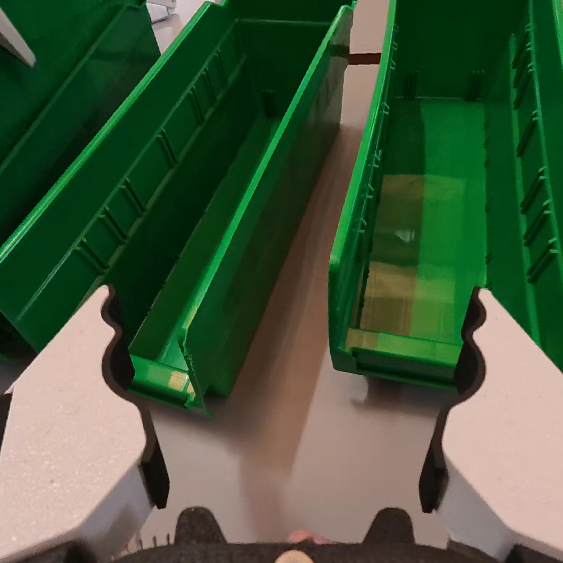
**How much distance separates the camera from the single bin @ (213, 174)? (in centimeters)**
About 32.0 cm

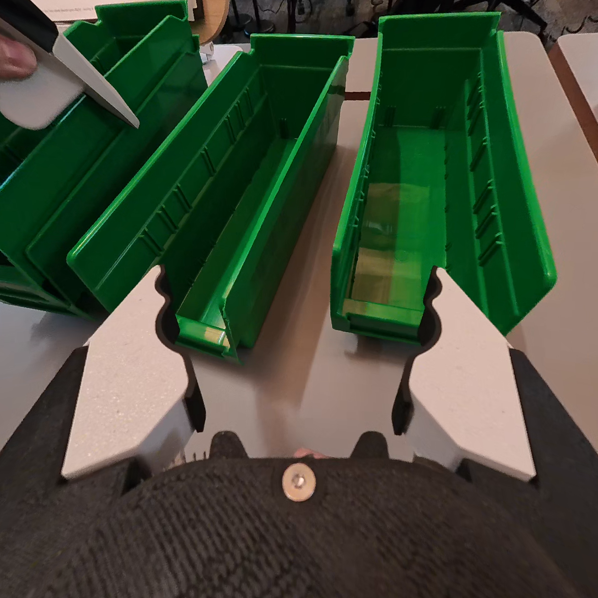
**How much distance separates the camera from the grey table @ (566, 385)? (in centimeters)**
About 20.3 cm

